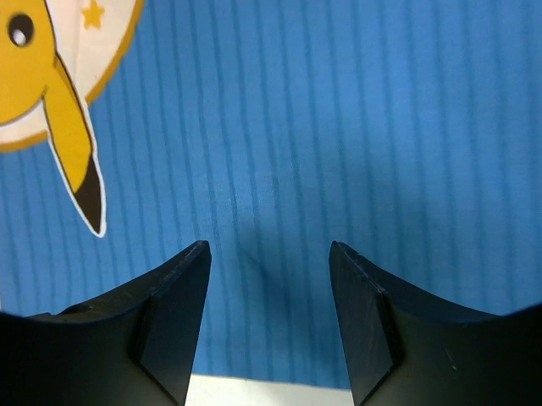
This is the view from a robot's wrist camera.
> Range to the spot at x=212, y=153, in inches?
roughly 7.0in
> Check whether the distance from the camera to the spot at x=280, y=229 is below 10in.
yes
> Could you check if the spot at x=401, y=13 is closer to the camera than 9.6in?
yes
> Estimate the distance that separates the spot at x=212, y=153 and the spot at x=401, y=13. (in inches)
roughly 4.4in
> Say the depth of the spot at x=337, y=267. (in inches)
roughly 5.1in
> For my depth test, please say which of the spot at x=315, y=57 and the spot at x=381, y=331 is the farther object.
the spot at x=315, y=57
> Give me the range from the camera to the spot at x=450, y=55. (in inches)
roughly 5.7in
